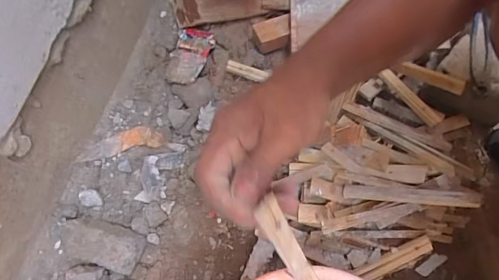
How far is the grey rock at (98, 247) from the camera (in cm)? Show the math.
Opposite edges: (61, 236), (142, 254)
Actual span ≈ 13.6 cm
Span in the image = √((142 - 61)² + (254 - 236)²) = 83 px
Focal length ≈ 360 px
Distance = focal length × actual span / span in the image = 360 × 13.6 / 83 = 59.0 cm
